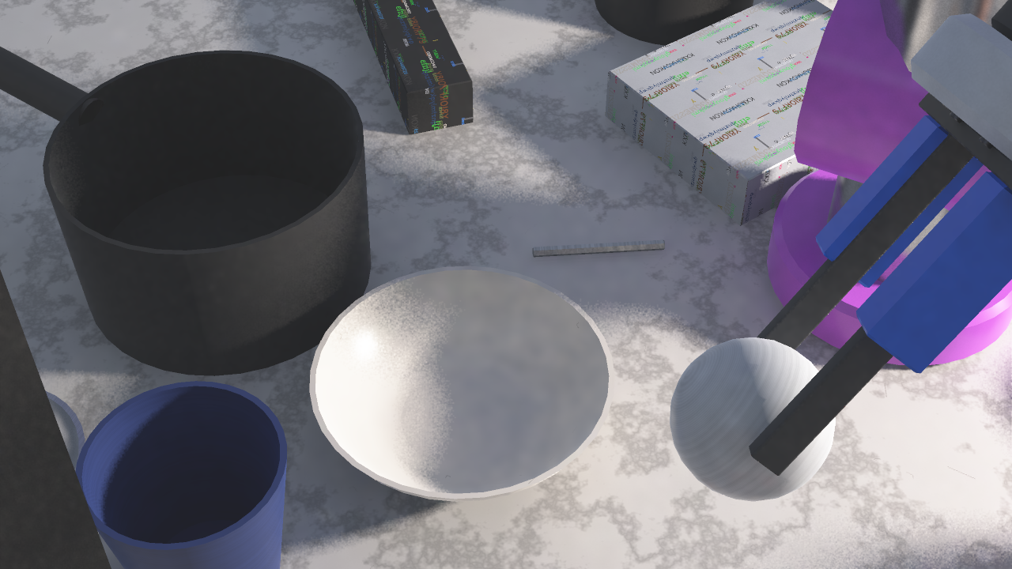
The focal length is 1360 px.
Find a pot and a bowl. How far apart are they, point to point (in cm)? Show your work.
Pot: at (207, 189), depth ≈ 84.5 cm
Bowl: at (462, 382), depth ≈ 73.5 cm
Gap across the image ≈ 19.6 cm
Depth gap = 84.5 - 73.5 = 11.0 cm
Straight-line distance = sqrt(gap across the image^2 + depth gap^2) = sqrt(19.6^2 + 11.0^2) = 22.5 cm
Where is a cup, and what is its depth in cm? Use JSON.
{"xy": [188, 479], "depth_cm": 65.4}
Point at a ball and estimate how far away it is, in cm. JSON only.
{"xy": [738, 415], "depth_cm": 43.6}
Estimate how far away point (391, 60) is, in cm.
89.0
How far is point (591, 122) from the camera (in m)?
0.90
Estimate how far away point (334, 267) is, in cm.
73.5
